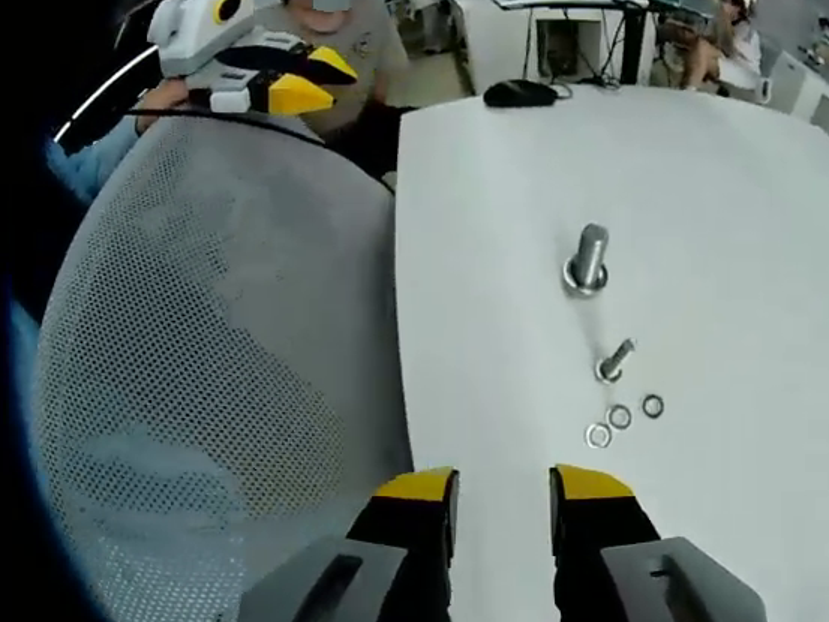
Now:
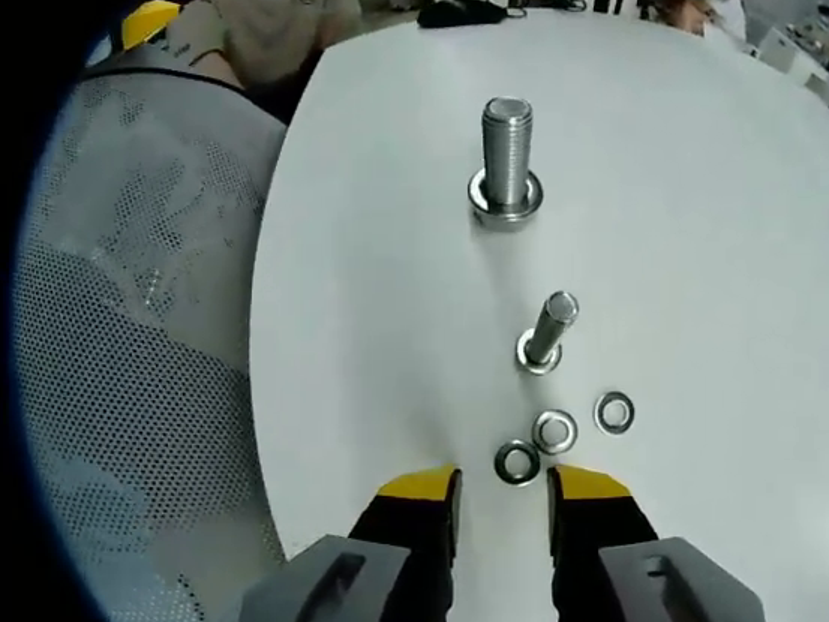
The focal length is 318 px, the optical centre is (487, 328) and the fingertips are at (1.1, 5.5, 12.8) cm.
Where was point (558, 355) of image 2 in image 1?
[619, 373]
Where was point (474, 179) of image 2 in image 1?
[563, 264]
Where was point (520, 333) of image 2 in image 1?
[597, 361]
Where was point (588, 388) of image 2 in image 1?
[636, 392]
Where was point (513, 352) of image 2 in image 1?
[593, 372]
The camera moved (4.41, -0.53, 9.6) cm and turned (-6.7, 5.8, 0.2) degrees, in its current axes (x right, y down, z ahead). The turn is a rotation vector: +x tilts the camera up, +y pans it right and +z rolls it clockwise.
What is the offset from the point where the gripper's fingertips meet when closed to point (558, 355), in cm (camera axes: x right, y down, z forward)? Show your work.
In image 1: (619, 373)
Lens distortion: too large to triangulate
Depth by eye ≈ 13.8 cm
Right of the camera = (x − centre x) × depth ÷ focal length = (558 − 487) × 13.8 ÷ 318 = 3.1 cm
Down from the camera = (y − centre y) × depth ÷ focal length = (355 − 328) × 13.8 ÷ 318 = 1.2 cm
From the fingertips = (right, down, depth) − fingertips = (3.1, 1.2, 13.8) − (1.1, 5.5, 12.8) = (2.0, -4.3, 1.0) cm
Between the fingers? no
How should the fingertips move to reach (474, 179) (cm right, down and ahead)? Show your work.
In image 1: (563, 264)
Lens distortion: too large to triangulate
Depth by eye ≈ 15.0 cm
Right of the camera ≈ -0.7 cm
Down from the camera ≈ -7.7 cm
From the fingertips = (right, down, depth) − fingertips = (-0.7, -7.7, 15.0) − (1.1, 5.5, 12.8) = (-1.8, -13.2, 2.2) cm
Between the fingers? no
